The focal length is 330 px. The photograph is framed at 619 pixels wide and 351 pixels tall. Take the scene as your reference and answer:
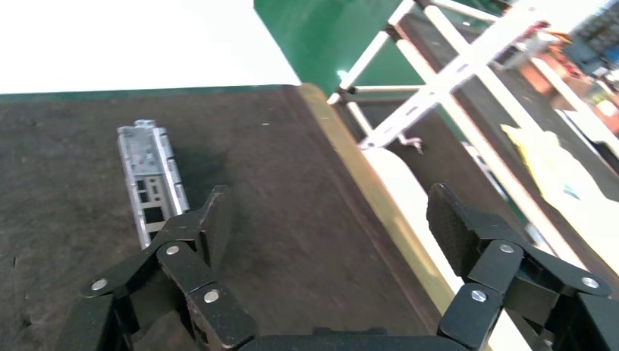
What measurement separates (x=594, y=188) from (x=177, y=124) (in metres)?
0.951

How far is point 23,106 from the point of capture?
0.264 meters

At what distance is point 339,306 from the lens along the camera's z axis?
1.007 ft

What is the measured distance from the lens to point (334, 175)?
1.309 ft

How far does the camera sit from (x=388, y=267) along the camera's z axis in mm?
364

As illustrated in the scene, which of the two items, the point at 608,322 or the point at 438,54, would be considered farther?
the point at 438,54

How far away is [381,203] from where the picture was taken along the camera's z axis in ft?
1.355

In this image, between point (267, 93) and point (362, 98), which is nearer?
point (267, 93)

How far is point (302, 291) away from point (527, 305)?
221 millimetres

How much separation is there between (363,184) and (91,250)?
0.951 feet

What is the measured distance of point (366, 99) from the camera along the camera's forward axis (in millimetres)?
1311

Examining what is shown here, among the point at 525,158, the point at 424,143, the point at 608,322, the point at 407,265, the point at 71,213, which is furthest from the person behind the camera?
the point at 424,143

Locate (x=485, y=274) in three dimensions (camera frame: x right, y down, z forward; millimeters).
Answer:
(50, 28, 93)

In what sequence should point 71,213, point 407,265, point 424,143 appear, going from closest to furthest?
point 71,213 → point 407,265 → point 424,143

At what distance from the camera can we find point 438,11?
3.250 feet

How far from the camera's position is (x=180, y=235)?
116 millimetres

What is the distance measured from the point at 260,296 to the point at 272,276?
0.022 meters

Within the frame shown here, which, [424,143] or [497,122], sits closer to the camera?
[497,122]

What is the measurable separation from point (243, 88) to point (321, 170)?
13.6 cm

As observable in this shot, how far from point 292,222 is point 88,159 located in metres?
0.186

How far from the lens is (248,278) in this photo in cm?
28.0

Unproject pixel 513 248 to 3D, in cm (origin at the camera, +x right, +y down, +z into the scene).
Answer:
(6.6, 2.3, 10.5)

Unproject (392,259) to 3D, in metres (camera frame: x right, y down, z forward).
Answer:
(0.094, 0.096, 0.373)
